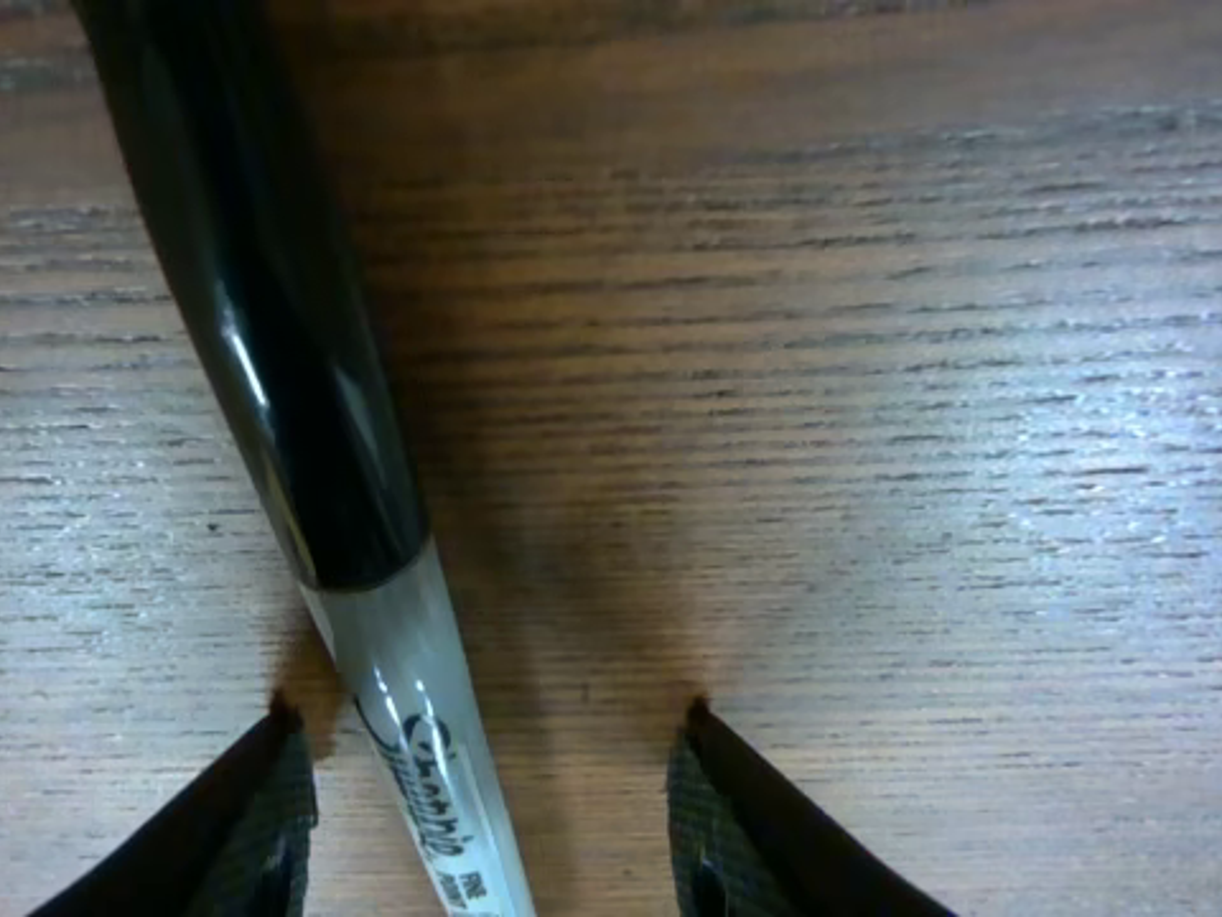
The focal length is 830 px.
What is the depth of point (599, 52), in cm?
5.7
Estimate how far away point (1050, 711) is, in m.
0.093
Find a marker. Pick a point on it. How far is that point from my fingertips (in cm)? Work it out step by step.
Where the fingertips would meet: at (492, 753), depth ≈ 9.5 cm
Marker: at (283, 383), depth ≈ 5.9 cm
Forward = object depth − fingertip depth = 5.9 − 9.5 = -3.6 cm
Right of the fingertips ≈ -1.5 cm
Down from the fingertips ≈ -3.9 cm
Total distance = √(forward² + right² + down²) = √((-3.6)² + (-1.5)² + (-3.9)²) = 5.5 cm
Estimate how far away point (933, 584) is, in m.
0.083
